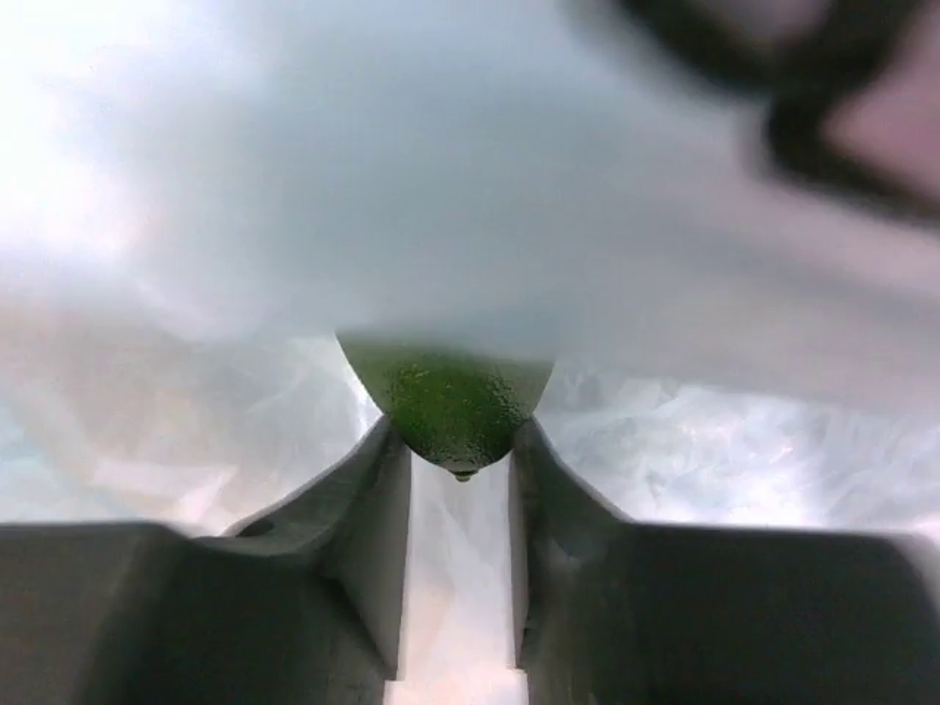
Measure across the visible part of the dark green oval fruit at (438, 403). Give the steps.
Real size ≈ 2.6 cm
Endpoints: (431, 462), (446, 351)
Size in the image = sqrt((446 - 431)^2 + (462 - 351)^2) = 112 px
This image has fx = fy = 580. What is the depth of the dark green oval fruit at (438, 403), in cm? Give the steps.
Depth = focal length * real size / size in the image = 580 * 2.6 / 112 = 13.5 cm
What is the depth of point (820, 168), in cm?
14.3
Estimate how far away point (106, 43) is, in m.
0.144
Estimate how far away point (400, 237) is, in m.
0.157
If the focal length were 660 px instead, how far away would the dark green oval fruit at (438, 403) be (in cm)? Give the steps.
Depth = focal length * real size / size in the image = 660 * 2.6 / 112 = 15.3 cm
